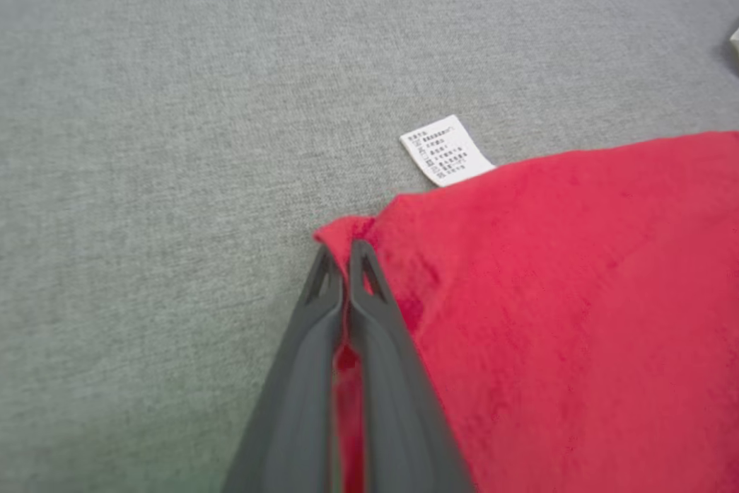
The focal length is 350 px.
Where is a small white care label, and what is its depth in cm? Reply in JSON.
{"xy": [445, 150], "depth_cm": 13.1}
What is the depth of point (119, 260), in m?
0.105
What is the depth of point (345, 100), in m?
0.134
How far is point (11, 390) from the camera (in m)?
0.090
